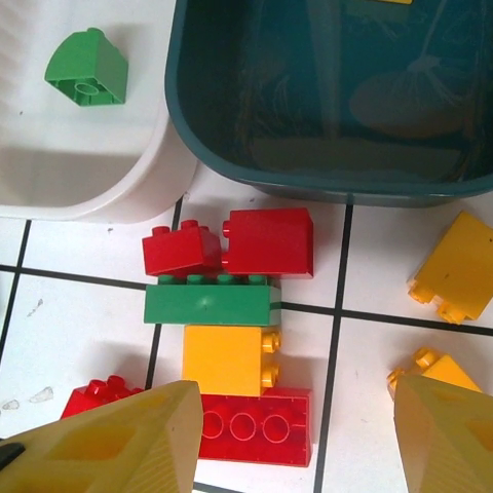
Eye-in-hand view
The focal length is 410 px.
the orange block long side: 47 mm
the orange block width estimate: 31 mm
proximity winner the teal tray located at 369,185 vs the long red brick located at 255,426: The teal tray
the white tray located at 51,174 or the green bar nearer camera: The green bar
